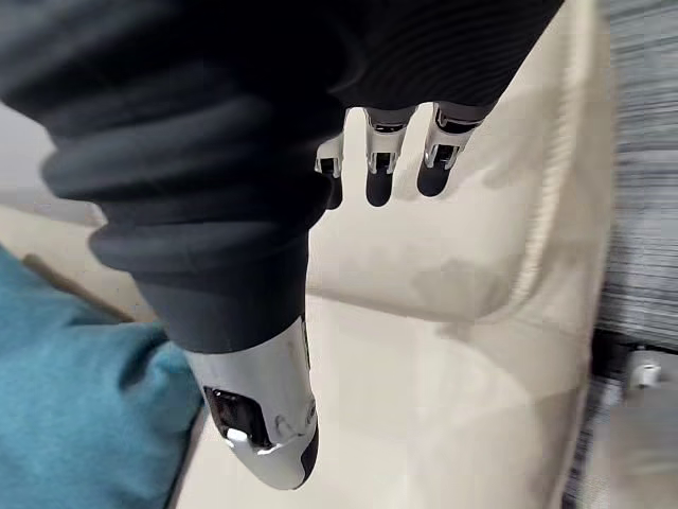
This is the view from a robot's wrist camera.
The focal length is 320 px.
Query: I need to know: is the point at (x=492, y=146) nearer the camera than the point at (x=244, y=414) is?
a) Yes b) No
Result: b
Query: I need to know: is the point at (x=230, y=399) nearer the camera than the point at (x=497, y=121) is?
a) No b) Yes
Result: b
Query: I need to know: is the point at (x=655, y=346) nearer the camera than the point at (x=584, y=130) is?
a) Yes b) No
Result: b
